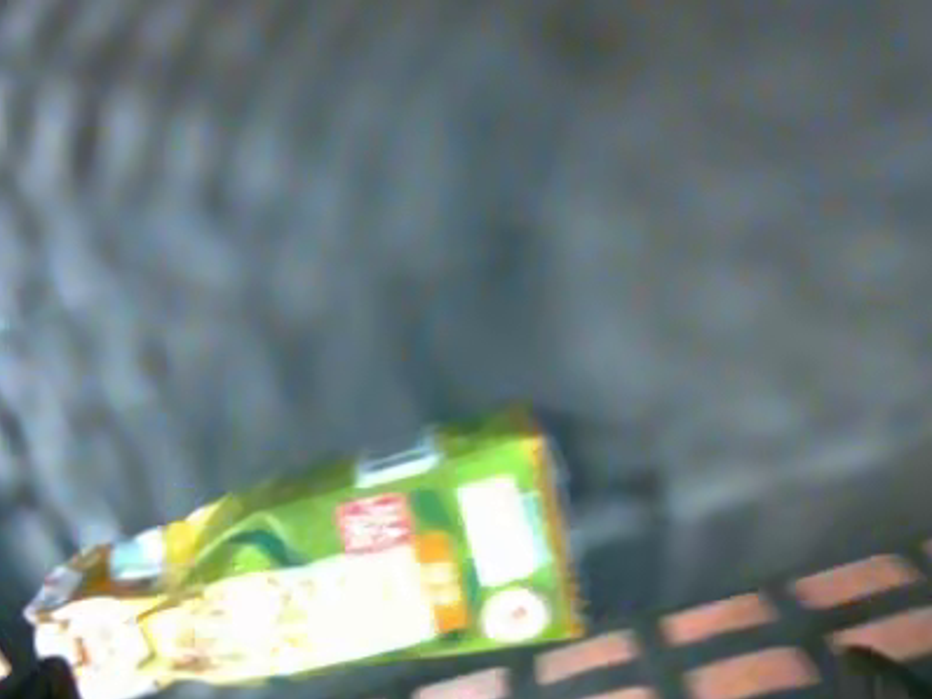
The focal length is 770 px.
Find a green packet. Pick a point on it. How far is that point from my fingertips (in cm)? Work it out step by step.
Where the fingertips would meet: pixel (453, 694), depth ≈ 9.5 cm
Green packet: pixel (388, 559), depth ≈ 17.3 cm
Ahead = object depth − fingertip depth = 17.3 − 9.5 = 7.8 cm
Right of the fingertips ≈ -1.5 cm
Down from the fingertips ≈ -0.3 cm
Total distance = √(ahead² + right² + down²) = √(7.8² + (-1.5)² + (-0.3)²) = 7.9 cm
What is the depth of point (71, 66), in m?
0.193
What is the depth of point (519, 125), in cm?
19.4
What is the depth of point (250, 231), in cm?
20.2
